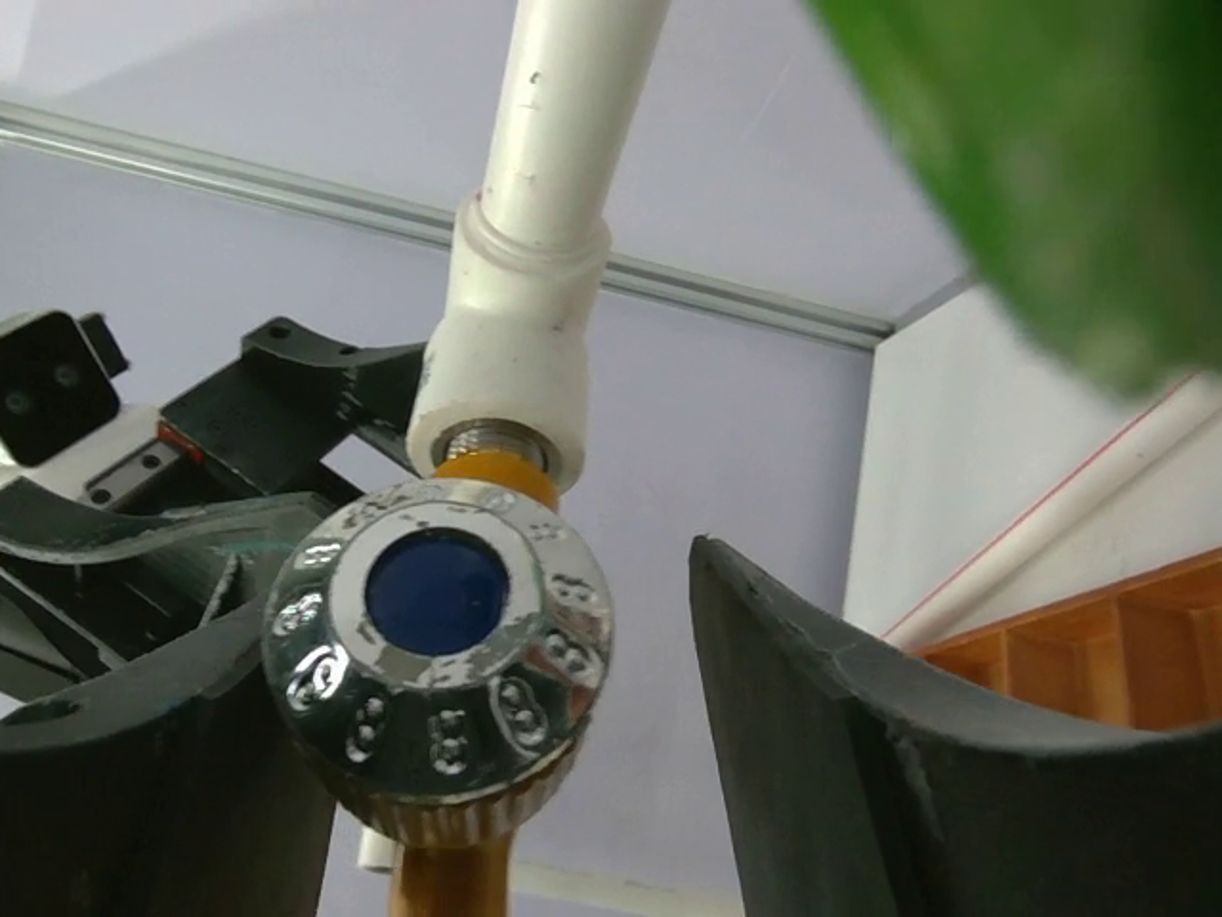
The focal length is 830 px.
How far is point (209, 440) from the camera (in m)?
0.265
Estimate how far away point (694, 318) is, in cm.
84.8
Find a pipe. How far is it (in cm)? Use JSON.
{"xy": [503, 362], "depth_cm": 16.6}
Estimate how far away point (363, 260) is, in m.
0.813
